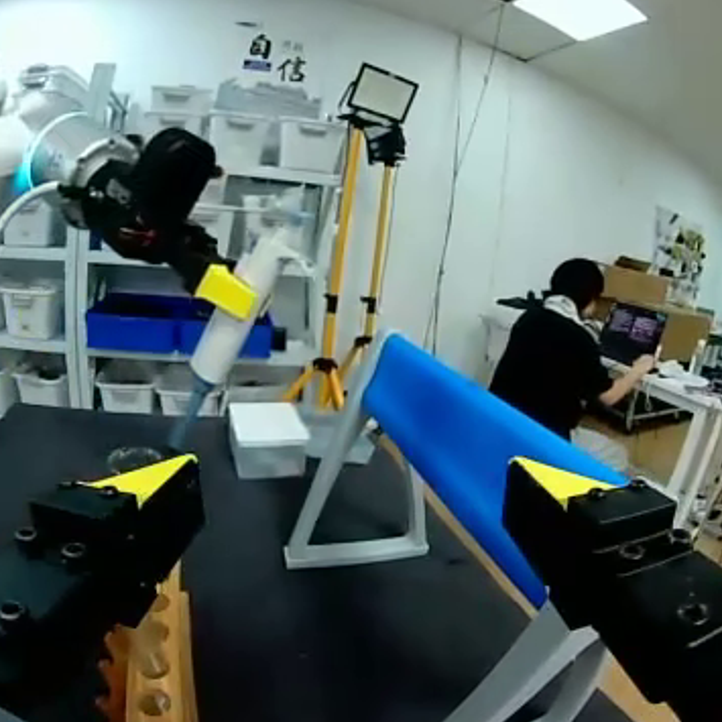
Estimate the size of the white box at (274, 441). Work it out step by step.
Actual span ≈ 10.9 cm
Endpoints: (230, 441), (308, 441)
Apparent span = 308 - 230 = 78 px
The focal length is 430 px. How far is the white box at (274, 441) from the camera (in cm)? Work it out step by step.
Distance from the camera = focal length · actual span / apparent span = 430 · 10.9 / 78 = 60.1 cm
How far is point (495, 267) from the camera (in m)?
2.838
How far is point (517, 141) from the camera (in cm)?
272.1
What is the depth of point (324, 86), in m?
2.255
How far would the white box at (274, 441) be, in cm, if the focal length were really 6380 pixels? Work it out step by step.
Distance from the camera = focal length · actual span / apparent span = 6380 · 10.9 / 78 = 891.6 cm
